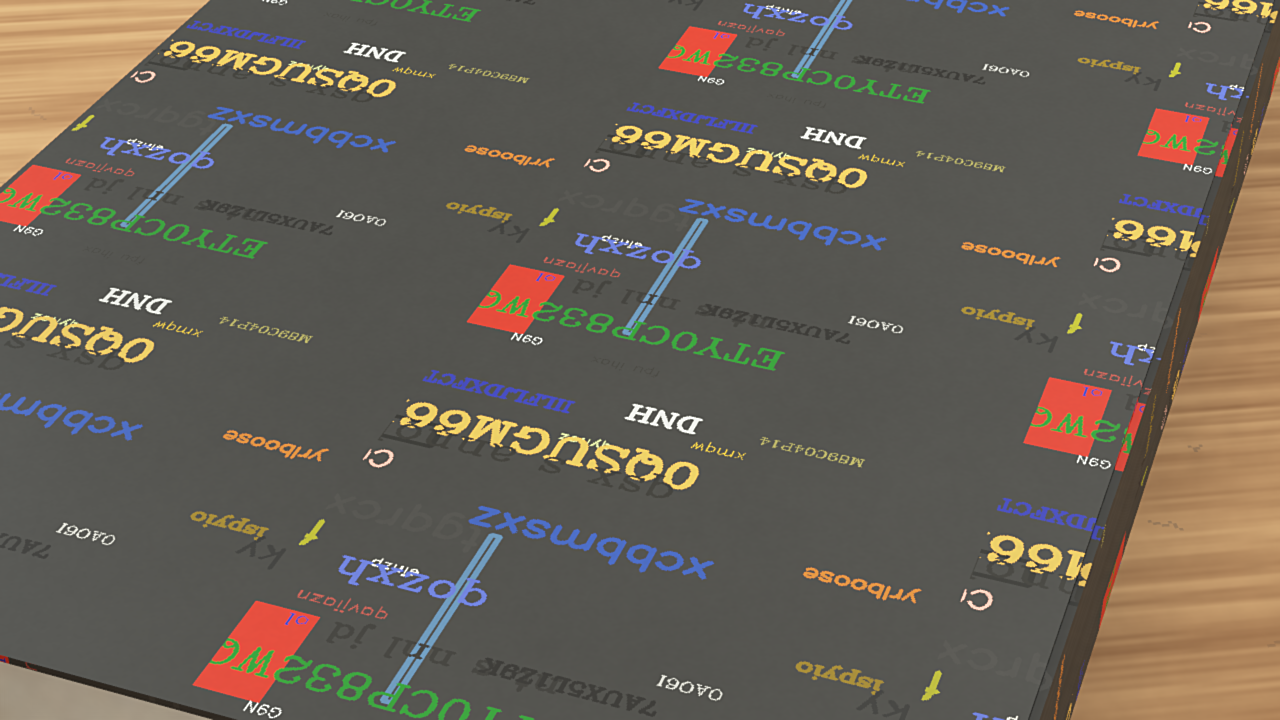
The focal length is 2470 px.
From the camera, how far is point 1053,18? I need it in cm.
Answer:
Approximately 38.5 cm
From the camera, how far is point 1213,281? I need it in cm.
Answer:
Approximately 37.1 cm
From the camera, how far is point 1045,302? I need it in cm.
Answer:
Approximately 32.0 cm
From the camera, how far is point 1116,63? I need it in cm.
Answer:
Approximately 37.3 cm
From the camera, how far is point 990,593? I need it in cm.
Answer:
Approximately 27.2 cm
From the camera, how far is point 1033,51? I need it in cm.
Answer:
Approximately 37.6 cm
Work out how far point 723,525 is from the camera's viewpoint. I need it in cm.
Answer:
Approximately 28.2 cm
